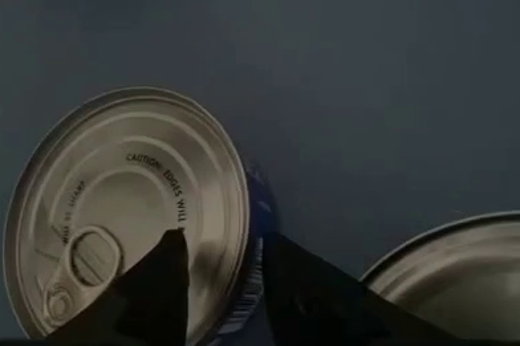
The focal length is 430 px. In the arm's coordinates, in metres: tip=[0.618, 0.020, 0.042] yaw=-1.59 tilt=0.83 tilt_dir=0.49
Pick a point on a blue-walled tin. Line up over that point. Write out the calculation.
Blue-walled tin: pixel (122, 207)
Spot straight below the gripper: (236, 253)
Offset right in the image ≈ -0.027 m
Offset up in the image ≈ 0.012 m
Image right, in the arm's axes = (cos(yaw), sin(yaw)) = (cos(-1.59), sin(-1.59)) = (-0.019, -1.000)
Image up, in the arm's axes = (-sin(yaw), cos(yaw)) = (1.000, -0.019)
Move = offset right × image right + offset up × image up = -0.027 × (-0.019, -1.000) + 0.012 × (1.000, -0.019) = (0.013, 0.027) m
Goal = tip + move = (0.618, 0.020) + (0.013, 0.027) = (0.631, 0.047) m
Distance to move = √(0.013² + 0.027²) = 0.030 m
Lined up to begin with (within 0.02 m)? 0.030 ≥ 0.02, so no
